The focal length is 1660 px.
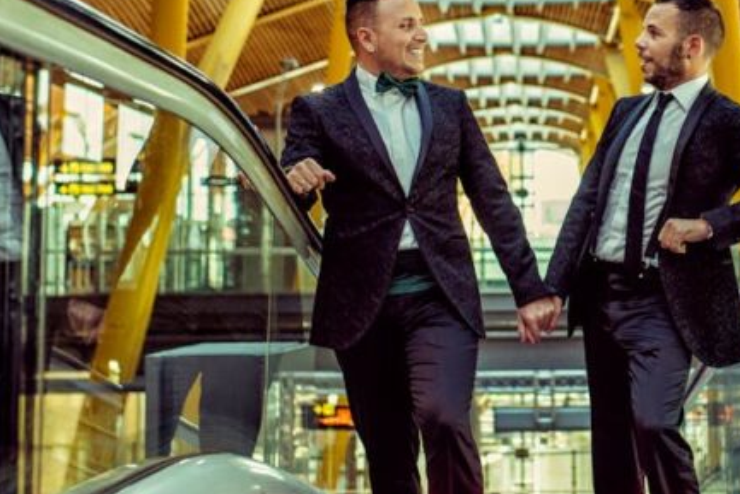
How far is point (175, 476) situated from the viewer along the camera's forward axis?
12.2 ft

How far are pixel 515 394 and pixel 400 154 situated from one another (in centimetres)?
2943

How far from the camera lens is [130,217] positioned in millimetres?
3797

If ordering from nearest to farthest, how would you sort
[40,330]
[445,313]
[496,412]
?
[40,330] → [445,313] → [496,412]

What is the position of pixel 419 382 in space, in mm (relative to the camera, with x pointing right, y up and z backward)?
(123, -330, -4128)

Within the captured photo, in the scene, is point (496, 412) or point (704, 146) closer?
point (704, 146)

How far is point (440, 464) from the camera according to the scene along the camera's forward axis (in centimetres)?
416

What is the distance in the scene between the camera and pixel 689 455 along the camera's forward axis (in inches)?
164

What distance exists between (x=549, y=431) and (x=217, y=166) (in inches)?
1030

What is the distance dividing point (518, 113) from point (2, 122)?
5932 cm

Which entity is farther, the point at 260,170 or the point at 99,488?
the point at 260,170

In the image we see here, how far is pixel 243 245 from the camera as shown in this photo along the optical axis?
17.3ft

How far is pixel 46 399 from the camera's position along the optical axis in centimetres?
296

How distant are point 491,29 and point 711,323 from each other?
130 feet

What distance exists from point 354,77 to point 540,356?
17724 millimetres

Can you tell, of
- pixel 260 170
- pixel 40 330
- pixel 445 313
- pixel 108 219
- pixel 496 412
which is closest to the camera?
pixel 40 330

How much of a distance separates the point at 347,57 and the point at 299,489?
2949 cm

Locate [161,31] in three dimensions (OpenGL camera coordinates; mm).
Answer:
(-2474, 2570, -20036)

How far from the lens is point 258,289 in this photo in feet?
16.1

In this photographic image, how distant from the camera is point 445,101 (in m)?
4.35

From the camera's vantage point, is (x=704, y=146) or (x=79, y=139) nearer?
(x=79, y=139)

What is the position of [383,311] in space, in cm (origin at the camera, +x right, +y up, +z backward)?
(4, -16, -420)

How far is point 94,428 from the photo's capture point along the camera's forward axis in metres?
3.30
